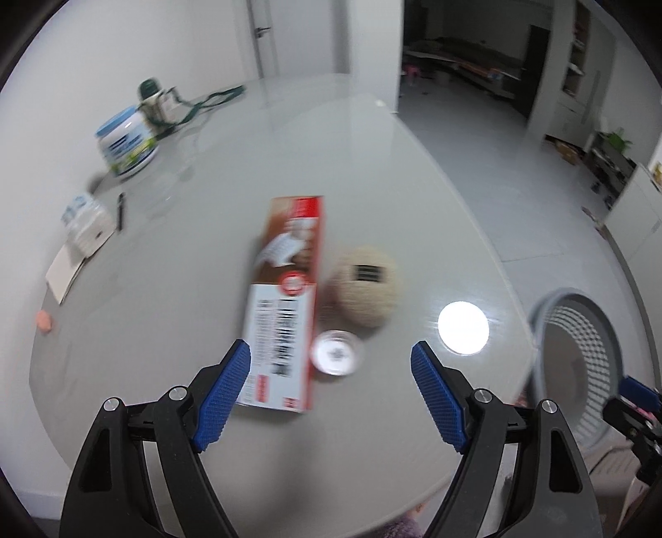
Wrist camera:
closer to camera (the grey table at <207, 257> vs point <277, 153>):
The grey table at <207, 257>
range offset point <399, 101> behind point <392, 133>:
193.2 centimeters
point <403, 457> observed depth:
17.1 centimeters
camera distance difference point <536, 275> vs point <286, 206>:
83.3 centimeters
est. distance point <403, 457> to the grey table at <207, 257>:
30.7 centimeters
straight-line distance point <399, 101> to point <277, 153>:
282.4 centimeters
